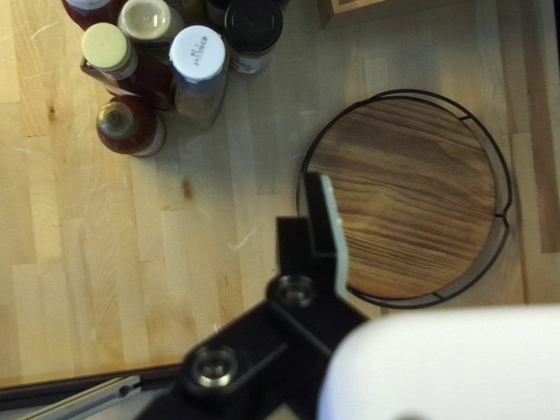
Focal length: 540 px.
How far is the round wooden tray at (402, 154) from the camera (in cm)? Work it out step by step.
Physical span: about 24.8 cm
Edges: (377, 96), (453, 295)
Span in the image = sqrt((453 - 377)^2 + (295 - 96)^2) = 213 px
Distance from the camera = focal length * physical span / span in the image = 540 * 24.8 / 213 = 62.9 cm
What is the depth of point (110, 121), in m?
0.46
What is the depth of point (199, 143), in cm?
61.5
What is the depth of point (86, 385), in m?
0.59
